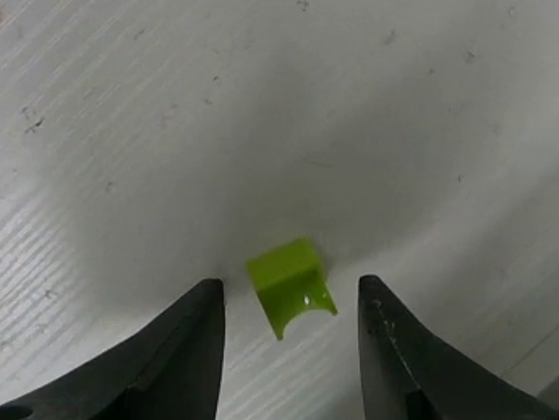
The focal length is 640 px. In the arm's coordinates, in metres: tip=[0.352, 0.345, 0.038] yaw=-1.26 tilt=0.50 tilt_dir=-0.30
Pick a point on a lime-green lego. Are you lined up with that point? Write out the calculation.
Lime-green lego: pixel (285, 274)
Spot straight below the gripper: (289, 290)
Error right in the image ≈ -0.001 m
Error up in the image ≈ 0.004 m
Image right, in the arm's axes = (cos(yaw), sin(yaw)) = (cos(-1.26), sin(-1.26)) = (0.306, -0.952)
Image up, in the arm's axes = (-sin(yaw), cos(yaw)) = (0.952, 0.306)
Move = error right × image right + error up × image up = -0.001 × (0.306, -0.952) + 0.004 × (0.952, 0.306) = (0.004, 0.002) m
Goal = tip + move = (0.352, 0.345) + (0.004, 0.002) = (0.356, 0.347) m
Distance to move = √(0.004² + 0.002²) = 0.004 m
Lined up (within 0.02 m)? 0.004 < 0.02, so yes
